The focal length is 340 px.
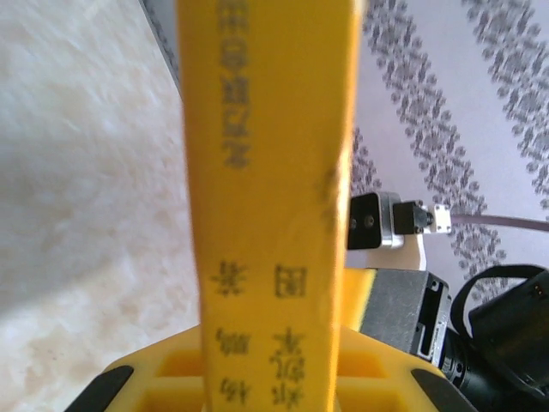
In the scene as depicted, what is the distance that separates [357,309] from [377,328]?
0.014 m

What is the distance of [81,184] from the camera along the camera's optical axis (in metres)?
0.348

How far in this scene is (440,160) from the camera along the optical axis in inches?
20.99

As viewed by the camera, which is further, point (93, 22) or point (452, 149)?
point (452, 149)

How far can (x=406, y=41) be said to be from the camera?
1.688ft

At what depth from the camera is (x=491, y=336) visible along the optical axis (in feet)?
0.704

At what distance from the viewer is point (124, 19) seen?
0.514 meters

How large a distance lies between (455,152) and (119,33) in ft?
1.766

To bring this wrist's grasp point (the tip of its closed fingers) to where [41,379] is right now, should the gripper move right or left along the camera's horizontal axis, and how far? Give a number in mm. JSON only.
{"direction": "left", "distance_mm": 176}

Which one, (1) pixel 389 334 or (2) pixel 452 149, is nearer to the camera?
(1) pixel 389 334

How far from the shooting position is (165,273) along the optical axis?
407mm

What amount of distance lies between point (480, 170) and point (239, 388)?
57.8 cm

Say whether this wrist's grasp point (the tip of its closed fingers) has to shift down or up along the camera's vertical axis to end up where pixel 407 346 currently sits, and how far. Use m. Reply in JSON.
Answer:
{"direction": "down", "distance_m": 0.029}

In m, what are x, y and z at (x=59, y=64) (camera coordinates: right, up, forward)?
(-0.237, 0.163, 0.378)

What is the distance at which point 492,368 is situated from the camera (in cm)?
21.7

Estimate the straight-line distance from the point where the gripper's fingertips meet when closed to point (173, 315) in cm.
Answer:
33.3

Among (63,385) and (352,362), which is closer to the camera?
(352,362)

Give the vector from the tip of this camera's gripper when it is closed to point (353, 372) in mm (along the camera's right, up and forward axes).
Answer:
(18, -1, -21)

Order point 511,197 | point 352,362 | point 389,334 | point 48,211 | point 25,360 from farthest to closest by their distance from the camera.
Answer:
point 511,197 → point 48,211 → point 25,360 → point 389,334 → point 352,362

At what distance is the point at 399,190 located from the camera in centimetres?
56.6

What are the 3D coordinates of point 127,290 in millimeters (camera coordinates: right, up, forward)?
(-148, -86, 352)

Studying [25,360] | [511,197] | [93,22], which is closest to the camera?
[25,360]

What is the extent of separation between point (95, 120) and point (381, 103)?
421 millimetres

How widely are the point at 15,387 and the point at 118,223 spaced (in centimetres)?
17.4

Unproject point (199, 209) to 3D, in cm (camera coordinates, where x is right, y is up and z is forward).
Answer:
(-0.9, 0.0, 4.6)

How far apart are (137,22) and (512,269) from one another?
600 millimetres

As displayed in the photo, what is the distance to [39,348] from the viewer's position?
0.263 m
